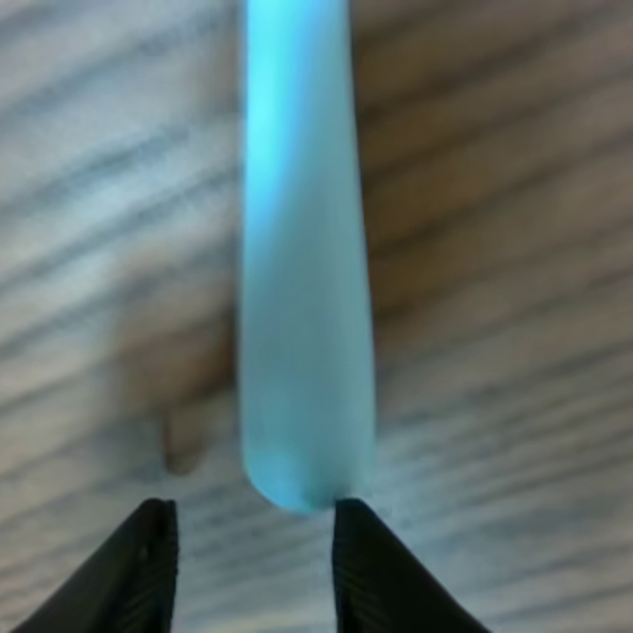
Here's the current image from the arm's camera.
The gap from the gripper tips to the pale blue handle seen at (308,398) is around 25 mm.
